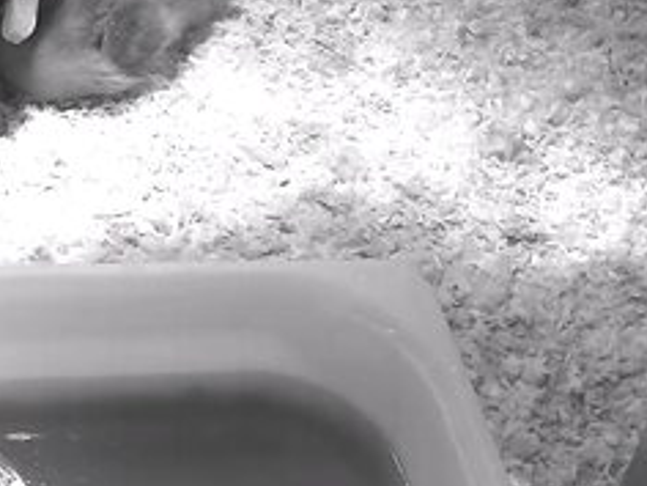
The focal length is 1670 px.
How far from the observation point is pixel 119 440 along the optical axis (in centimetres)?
153

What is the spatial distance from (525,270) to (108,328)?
0.47 meters

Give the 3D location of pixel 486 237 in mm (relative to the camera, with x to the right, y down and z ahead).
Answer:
(177, -6, 1800)

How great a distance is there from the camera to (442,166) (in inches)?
73.8

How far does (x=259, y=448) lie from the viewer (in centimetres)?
156

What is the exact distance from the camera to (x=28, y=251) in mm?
1669

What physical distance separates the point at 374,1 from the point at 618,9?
0.34m

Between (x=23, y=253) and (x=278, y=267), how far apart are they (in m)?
0.26

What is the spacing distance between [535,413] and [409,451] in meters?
0.15

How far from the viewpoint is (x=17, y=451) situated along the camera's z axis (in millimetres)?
1506

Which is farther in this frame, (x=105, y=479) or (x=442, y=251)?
(x=442, y=251)

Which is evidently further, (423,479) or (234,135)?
(234,135)

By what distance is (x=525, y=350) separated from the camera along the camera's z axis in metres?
1.69

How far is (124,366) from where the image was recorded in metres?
1.56

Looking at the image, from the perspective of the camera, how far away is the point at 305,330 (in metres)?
1.60

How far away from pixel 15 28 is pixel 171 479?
52 centimetres

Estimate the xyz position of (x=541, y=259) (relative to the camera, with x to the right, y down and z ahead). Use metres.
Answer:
(0.24, 0.02, 1.79)

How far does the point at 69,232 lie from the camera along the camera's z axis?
170 cm

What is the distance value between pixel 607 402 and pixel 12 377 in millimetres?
584

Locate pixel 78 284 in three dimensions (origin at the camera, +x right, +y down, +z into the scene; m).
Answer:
(-0.23, 0.04, 1.55)

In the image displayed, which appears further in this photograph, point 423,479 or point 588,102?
point 588,102
